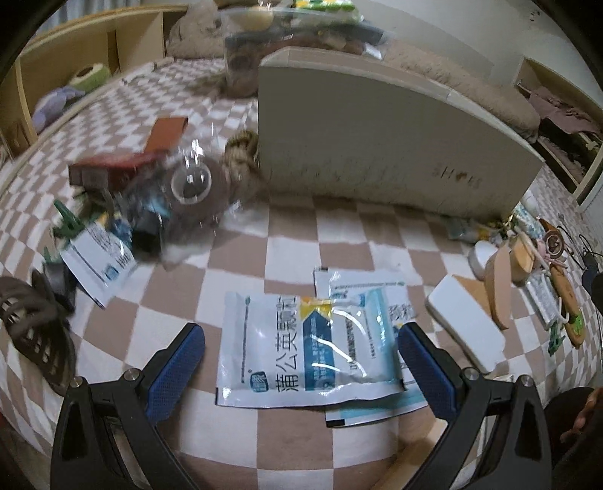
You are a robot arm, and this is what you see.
Operator: What is the distance between the camera and the white box seen at (x=377, y=151) (millimeters)? No need to be exact. Digits only.
Robot: 162
Operator: From where the camera is, is point (x=361, y=351) the more distant one compared to point (x=389, y=167)? (Y/N)
Robot: N
Operator: what depth is point (x=137, y=355) at
[millimeters] No need to be exact. Digits only.
Robot: 100
Operator: Would point (x=350, y=115) be more than 290 millimetres from the camera in this shot? (Y/N)
Robot: N
Operator: Give me the range from the camera to point (x=247, y=175). [millimeters] No need to be exact. Digits only.
Robot: 169
Operator: Does point (x=319, y=166) or point (x=171, y=227) sit farther from the camera?
Robot: point (x=319, y=166)
Operator: Checking: how far is point (x=137, y=355) from point (x=350, y=115) (millimeters)? No need to be exact. Digits only.
Robot: 207
